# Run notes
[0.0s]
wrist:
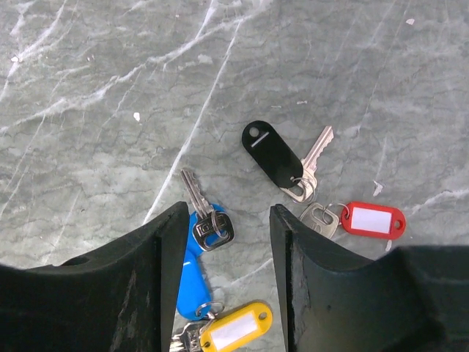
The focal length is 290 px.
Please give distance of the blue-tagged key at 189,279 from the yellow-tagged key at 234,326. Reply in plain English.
Estimated: 4.4cm.

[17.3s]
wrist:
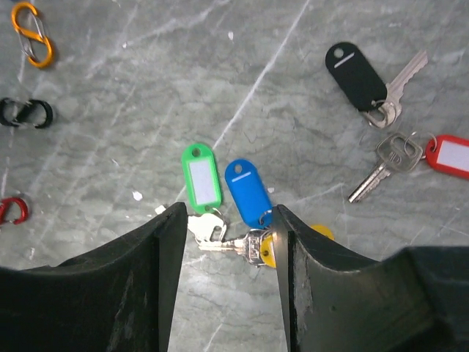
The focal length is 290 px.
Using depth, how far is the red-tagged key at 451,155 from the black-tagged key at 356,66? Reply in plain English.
The distance is about 7.8cm.

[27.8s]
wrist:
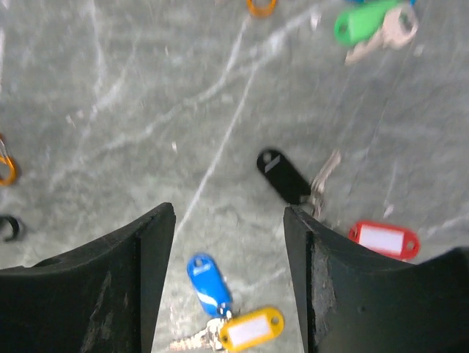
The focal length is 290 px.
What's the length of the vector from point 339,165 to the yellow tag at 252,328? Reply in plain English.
My estimate is 13.5cm.

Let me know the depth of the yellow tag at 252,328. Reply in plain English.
The depth is 21.0cm.

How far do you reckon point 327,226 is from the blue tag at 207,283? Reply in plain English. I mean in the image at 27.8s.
Roughly 9.8cm in a straight line.

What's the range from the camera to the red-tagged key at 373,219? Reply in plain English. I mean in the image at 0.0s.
It's about 19.3cm away.

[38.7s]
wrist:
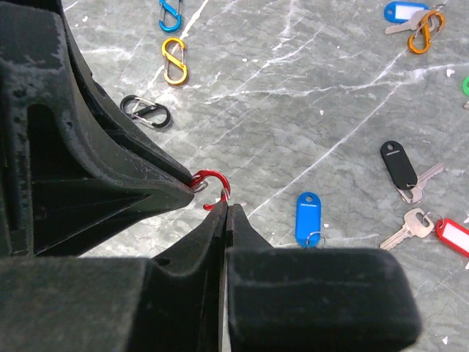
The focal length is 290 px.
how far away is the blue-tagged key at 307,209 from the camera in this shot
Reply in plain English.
It's roughly 25.7cm from the lens.

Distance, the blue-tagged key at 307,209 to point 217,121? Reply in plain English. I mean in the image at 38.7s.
The distance is about 11.7cm.

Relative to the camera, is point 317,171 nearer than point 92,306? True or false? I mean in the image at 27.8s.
false

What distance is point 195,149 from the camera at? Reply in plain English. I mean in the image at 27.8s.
Around 22.2cm.

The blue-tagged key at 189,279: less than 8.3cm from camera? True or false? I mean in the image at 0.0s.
false

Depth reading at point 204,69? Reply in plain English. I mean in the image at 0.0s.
That's 17.8cm.

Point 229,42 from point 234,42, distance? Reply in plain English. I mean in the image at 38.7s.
They're about 0.5cm apart.

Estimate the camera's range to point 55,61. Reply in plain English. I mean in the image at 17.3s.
21.9cm, roughly.

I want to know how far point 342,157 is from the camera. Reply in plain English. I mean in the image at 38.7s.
Approximately 27.0cm.

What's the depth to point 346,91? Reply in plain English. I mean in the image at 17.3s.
Looks like 18.1cm.

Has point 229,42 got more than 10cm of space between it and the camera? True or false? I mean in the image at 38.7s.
true

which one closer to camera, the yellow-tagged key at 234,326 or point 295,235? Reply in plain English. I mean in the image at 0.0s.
That's point 295,235.

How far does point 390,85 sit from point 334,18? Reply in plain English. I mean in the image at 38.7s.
I'd say 9.3cm.

